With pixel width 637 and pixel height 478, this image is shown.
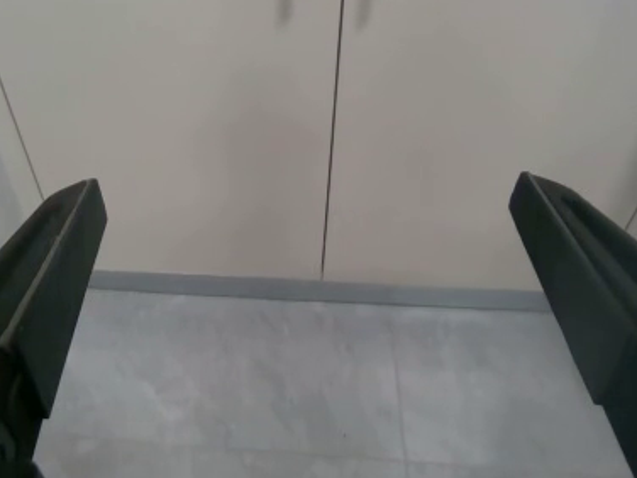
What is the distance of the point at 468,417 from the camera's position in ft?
2.848

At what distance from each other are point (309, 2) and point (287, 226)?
33.5 centimetres

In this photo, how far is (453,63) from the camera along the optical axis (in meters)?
0.644

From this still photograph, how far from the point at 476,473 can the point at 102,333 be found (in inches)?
24.80

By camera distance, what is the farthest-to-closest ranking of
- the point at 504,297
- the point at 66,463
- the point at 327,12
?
1. the point at 504,297
2. the point at 66,463
3. the point at 327,12

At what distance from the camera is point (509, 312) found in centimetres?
101.9

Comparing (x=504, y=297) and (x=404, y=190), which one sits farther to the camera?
(x=504, y=297)

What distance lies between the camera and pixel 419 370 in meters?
0.925

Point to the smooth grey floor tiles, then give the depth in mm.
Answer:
[271,400], 874 mm

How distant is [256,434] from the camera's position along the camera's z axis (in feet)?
2.720

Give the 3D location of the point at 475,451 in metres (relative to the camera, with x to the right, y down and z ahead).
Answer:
(0.221, 0.304, 0.831)

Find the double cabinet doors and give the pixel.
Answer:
(336, 78)

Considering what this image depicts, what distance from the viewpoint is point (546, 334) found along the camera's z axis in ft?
3.244

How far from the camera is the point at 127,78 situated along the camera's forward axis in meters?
0.650

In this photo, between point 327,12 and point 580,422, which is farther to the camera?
point 580,422

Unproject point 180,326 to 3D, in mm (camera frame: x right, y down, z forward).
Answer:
(-246, 152, 967)

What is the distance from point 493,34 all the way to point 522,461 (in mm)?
584

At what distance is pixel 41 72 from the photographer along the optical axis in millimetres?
639

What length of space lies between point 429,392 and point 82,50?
2.292ft
